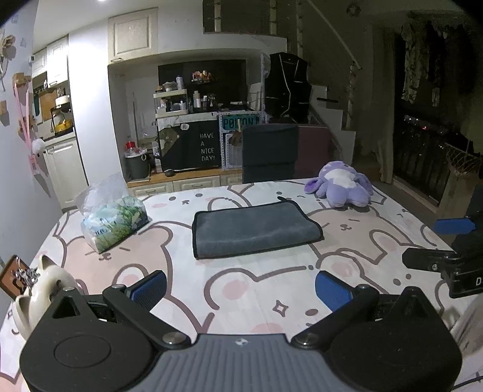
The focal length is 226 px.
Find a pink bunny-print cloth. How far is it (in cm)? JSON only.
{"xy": [247, 289], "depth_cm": 40.8}
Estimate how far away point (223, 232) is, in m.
0.54
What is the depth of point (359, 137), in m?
2.74
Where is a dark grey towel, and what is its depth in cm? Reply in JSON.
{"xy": [253, 229], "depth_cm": 55.1}
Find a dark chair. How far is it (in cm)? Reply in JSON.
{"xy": [268, 157], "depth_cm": 139.4}
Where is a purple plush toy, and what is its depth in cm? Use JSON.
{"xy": [342, 189], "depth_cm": 62.9}
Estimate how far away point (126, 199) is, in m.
0.54
